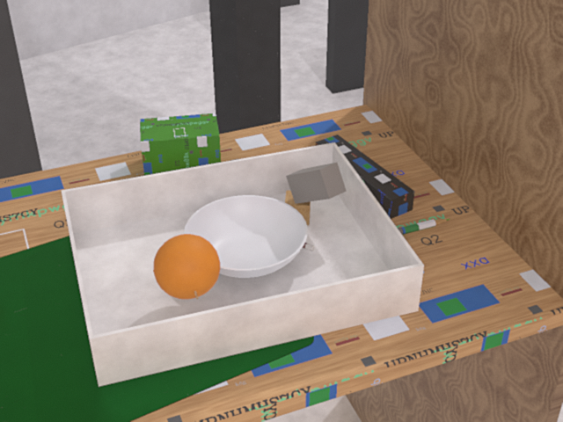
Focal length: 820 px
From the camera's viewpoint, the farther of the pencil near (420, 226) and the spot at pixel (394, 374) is the pencil near (420, 226).
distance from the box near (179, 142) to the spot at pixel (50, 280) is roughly 29.4 centimeters
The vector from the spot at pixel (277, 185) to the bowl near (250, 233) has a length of 10.9 centimeters.
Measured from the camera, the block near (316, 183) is 110.3 centimeters away.
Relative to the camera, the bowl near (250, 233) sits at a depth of 115.1 centimeters.
